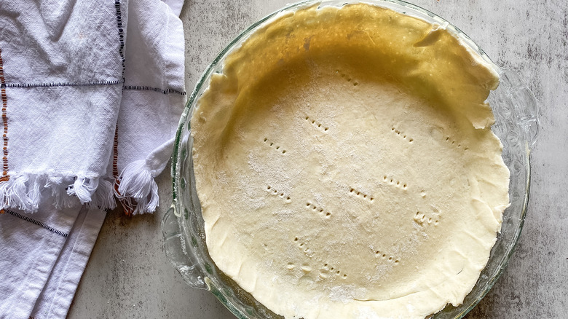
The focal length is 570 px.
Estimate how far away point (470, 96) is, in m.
0.413
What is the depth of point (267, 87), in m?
0.428
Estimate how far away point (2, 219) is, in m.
0.434
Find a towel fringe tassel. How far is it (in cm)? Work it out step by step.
Position in the image: (137, 188)
Edge pixels: (132, 162), (140, 213)
Span in the image = sqrt((140 - 132)^2 + (213 - 162)^2) = 52 px
True span ≈ 3.9 cm
Depth = focal length * true span / span in the image = 570 * 3.9 / 52 = 42.8 cm
